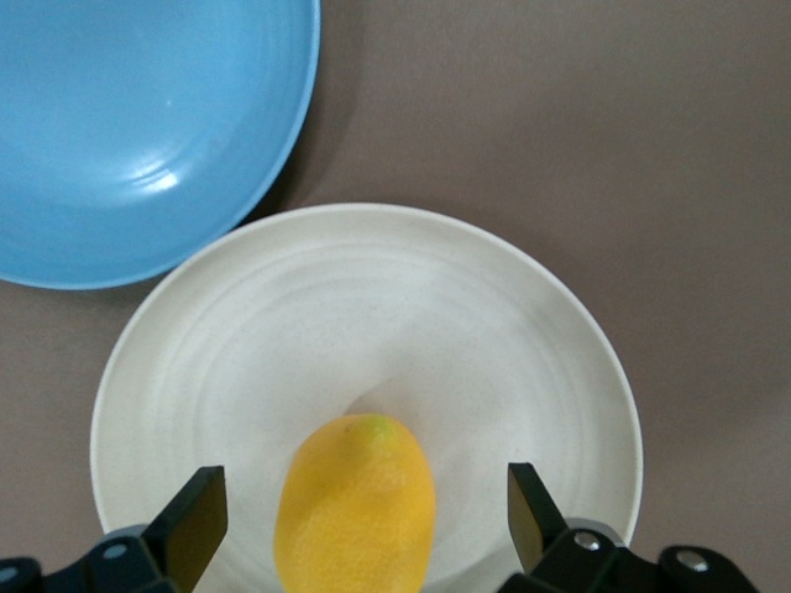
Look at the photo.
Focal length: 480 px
**Question:** On screen, must the blue plate seen at (x=152, y=114) move down or up to reach the lemon seen at (x=359, y=500)?
**Answer:** down

**Question:** Direction check: does moving the lemon seen at (x=359, y=500) to the blue plate seen at (x=152, y=114) mean going left or right in the image?
**Answer:** left

